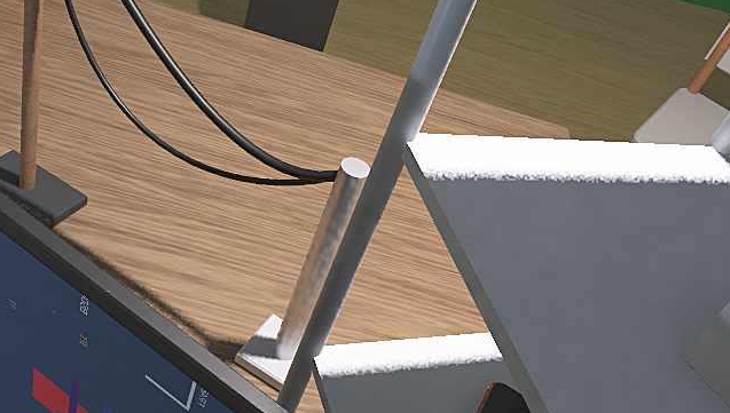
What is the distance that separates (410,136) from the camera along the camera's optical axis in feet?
1.32

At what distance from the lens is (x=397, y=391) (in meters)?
0.52

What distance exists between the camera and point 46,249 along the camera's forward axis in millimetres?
288

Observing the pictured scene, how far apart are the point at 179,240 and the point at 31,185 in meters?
0.16

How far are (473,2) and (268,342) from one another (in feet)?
1.57

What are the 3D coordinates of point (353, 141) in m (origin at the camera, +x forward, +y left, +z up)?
(1.060, 0.016, 0.089)

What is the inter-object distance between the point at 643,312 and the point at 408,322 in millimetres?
499

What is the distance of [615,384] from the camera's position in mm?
322

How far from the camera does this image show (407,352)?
55.1 centimetres

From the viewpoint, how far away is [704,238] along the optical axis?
423 mm

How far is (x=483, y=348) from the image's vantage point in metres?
0.58

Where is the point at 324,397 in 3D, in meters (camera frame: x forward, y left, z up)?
(0.506, 0.026, -0.124)

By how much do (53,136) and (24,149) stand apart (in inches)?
5.12

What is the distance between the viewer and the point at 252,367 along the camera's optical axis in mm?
733

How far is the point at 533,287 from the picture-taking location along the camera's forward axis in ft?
1.15

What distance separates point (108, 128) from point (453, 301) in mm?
456

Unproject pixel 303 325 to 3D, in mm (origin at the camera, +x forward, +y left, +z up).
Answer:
(710, 56, -109)
